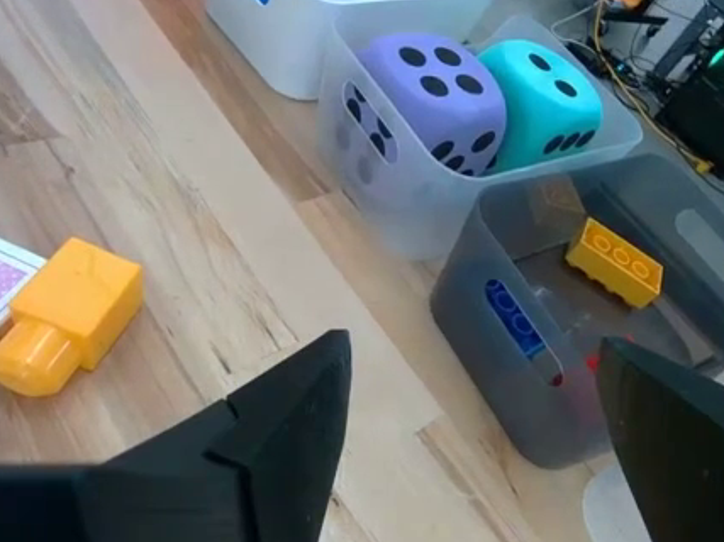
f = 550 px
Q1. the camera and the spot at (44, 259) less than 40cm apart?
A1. yes

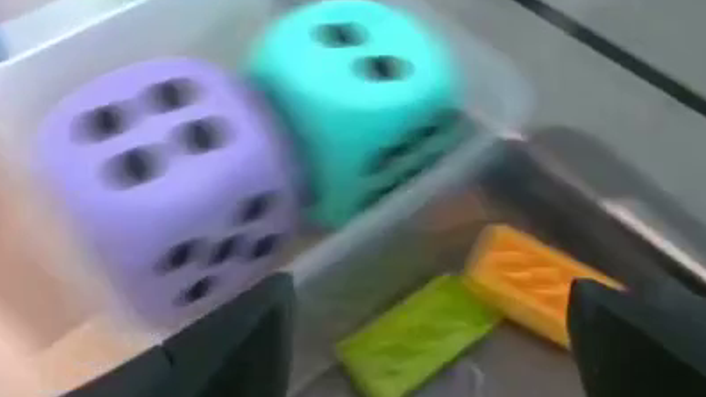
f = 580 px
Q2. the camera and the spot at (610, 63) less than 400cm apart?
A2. yes

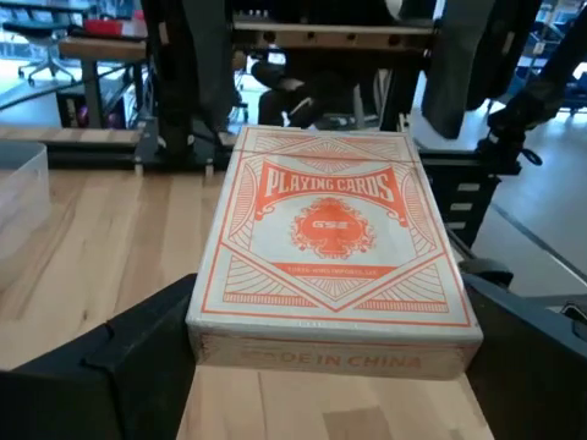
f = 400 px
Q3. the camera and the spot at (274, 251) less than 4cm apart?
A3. no

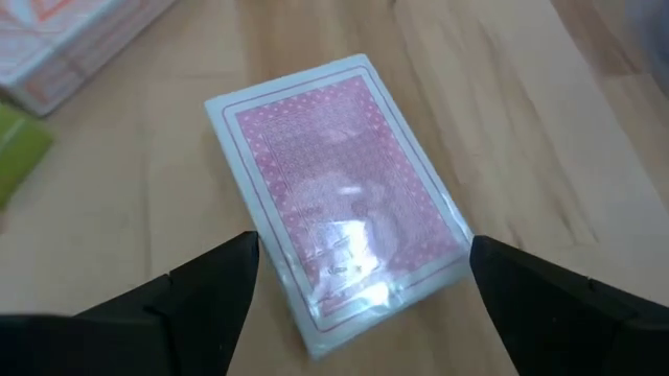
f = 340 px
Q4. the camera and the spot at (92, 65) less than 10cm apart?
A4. no

